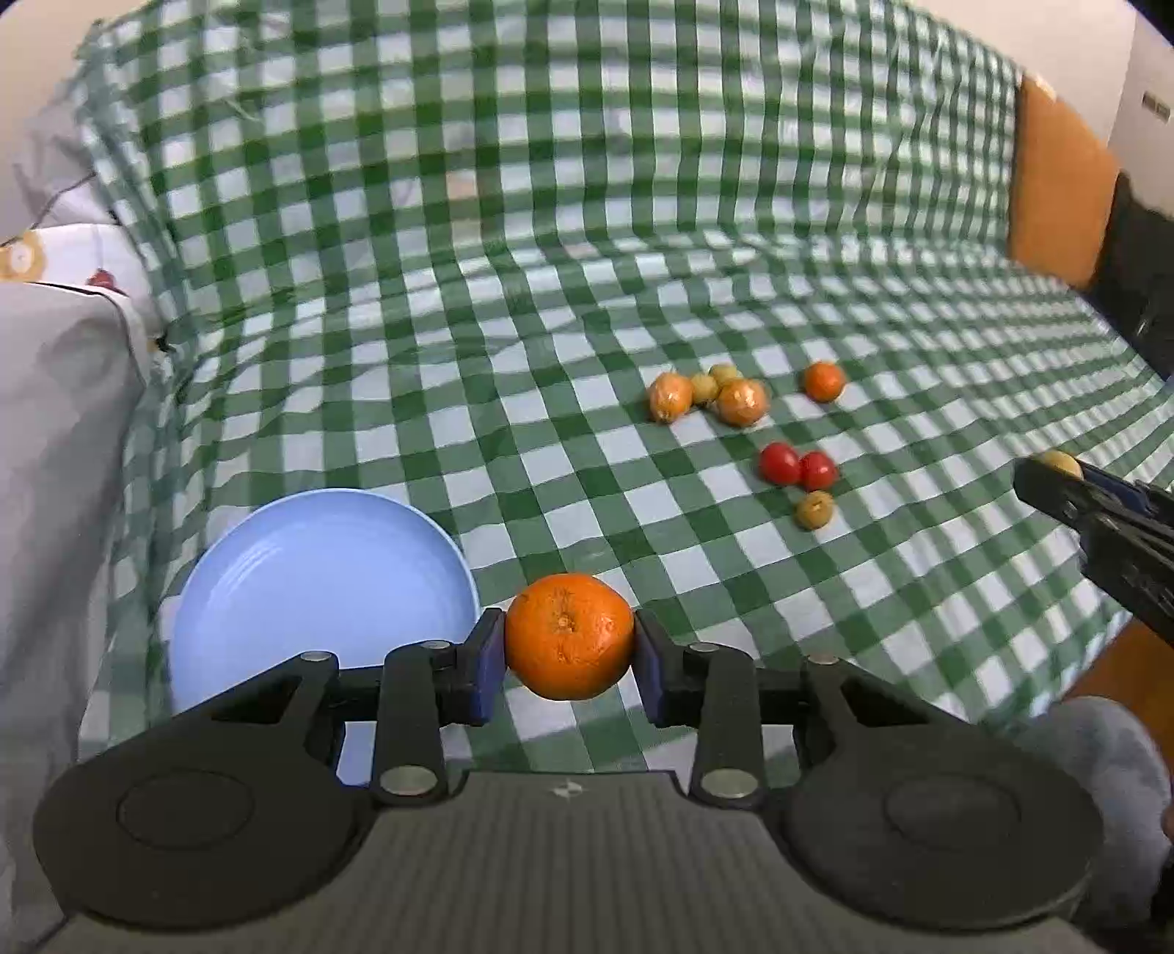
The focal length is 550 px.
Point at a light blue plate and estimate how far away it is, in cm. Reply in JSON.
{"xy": [315, 578], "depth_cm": 31.3}
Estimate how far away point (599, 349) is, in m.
0.469
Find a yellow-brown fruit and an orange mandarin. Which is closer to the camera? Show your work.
Yellow-brown fruit: at (814, 507), depth ≈ 35.2 cm
Orange mandarin: at (571, 637), depth ≈ 12.7 cm
Depths: 12.7 < 35.2
Closer: orange mandarin
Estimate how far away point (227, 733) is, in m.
0.062
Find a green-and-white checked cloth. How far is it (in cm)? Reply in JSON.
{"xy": [512, 295], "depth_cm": 50.7}
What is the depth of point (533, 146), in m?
0.500
